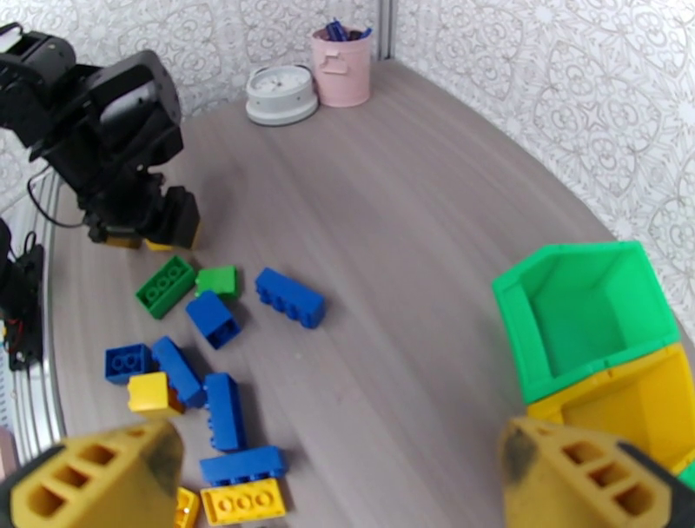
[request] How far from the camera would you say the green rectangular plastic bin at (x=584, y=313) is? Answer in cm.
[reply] around 32.2 cm
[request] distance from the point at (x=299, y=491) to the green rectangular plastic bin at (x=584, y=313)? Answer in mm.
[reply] around 331 mm
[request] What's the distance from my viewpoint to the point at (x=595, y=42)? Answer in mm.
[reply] around 298 mm
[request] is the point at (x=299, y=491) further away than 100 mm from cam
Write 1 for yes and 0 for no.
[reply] 1
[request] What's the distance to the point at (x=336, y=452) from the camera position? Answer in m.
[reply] around 0.264 m
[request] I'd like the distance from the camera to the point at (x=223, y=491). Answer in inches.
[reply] around 9.3 in
